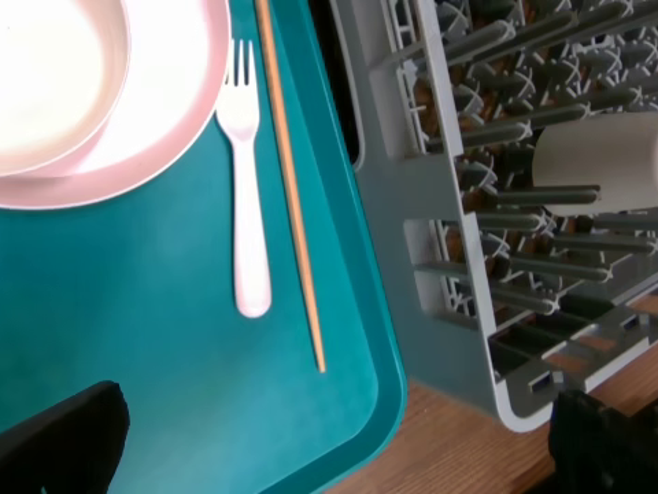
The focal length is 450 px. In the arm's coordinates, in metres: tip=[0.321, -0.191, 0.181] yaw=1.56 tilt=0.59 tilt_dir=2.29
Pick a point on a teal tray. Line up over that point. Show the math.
Teal tray: at (59, 301)
Going straight down, the gripper lands at: (197, 282)
Offset right in the image ≈ -0.071 m
Offset up in the image ≈ -0.007 m
Image right, in the arm's axes = (cos(yaw), sin(yaw)) = (cos(1.56), sin(1.56)) = (0.011, 1.000)
Image up, in the arm's axes = (-sin(yaw), cos(yaw)) = (-1.000, 0.011)
Move = offset right × image right + offset up × image up = -0.071 × (0.011, 1.000) + (-0.007) × (-1.000, 0.011) = (0.006, -0.071) m
New position = tip + move = (0.321, -0.191) + (0.006, -0.071) = (0.327, -0.262) m
Distance to move = √(0.006² + (-0.071)²) = 0.071 m
Already lined up (within 0.02 m)? 0.071 ≥ 0.02, so no
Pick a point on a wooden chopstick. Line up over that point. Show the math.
Wooden chopstick: at (266, 19)
Going straight down, the gripper lands at: (197, 282)
Offset right in the image ≈ 0.040 m
Offset up in the image ≈ 0.153 m
Image right, in the arm's axes = (cos(yaw), sin(yaw)) = (cos(1.56), sin(1.56)) = (0.011, 1.000)
Image up, in the arm's axes = (-sin(yaw), cos(yaw)) = (-1.000, 0.011)
Move = offset right × image right + offset up × image up = 0.040 × (0.011, 1.000) + 0.153 × (-1.000, 0.011) = (-0.153, 0.042) m
New position = tip + move = (0.321, -0.191) + (-0.153, 0.042) = (0.168, -0.149) m
Distance to move = √((-0.153)² + 0.042²) = 0.159 m
Already lined up (within 0.02 m)? 0.159 ≥ 0.02, so no
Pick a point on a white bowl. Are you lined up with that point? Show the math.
White bowl: at (14, 63)
Going straight down, the gripper lands at: (197, 282)
Offset right in the image ≈ -0.084 m
Offset up in the image ≈ 0.111 m
Image right, in the arm's axes = (cos(yaw), sin(yaw)) = (cos(1.56), sin(1.56)) = (0.011, 1.000)
Image up, in the arm's axes = (-sin(yaw), cos(yaw)) = (-1.000, 0.011)
Move = offset right × image right + offset up × image up = -0.084 × (0.011, 1.000) + 0.111 × (-1.000, 0.011) = (-0.112, -0.083) m
New position = tip + move = (0.321, -0.191) + (-0.112, -0.083) = (0.209, -0.274) m
Distance to move = √((-0.112)² + (-0.083)²) = 0.139 m
Lined up (within 0.02 m)? 0.139 ≥ 0.02, so no
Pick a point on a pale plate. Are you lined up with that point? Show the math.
Pale plate: at (181, 28)
Going straight down, the gripper lands at: (197, 282)
Offset right in the image ≈ -0.008 m
Offset up in the image ≈ 0.141 m
Image right, in the arm's axes = (cos(yaw), sin(yaw)) = (cos(1.56), sin(1.56)) = (0.011, 1.000)
Image up, in the arm's axes = (-sin(yaw), cos(yaw)) = (-1.000, 0.011)
Move = offset right × image right + offset up × image up = -0.008 × (0.011, 1.000) + 0.141 × (-1.000, 0.011) = (-0.141, -0.006) m
New position = tip + move = (0.321, -0.191) + (-0.141, -0.006) = (0.180, -0.197) m
Distance to move = √((-0.141)² + (-0.006)²) = 0.141 m
Lined up (within 0.02 m)? 0.141 ≥ 0.02, so no
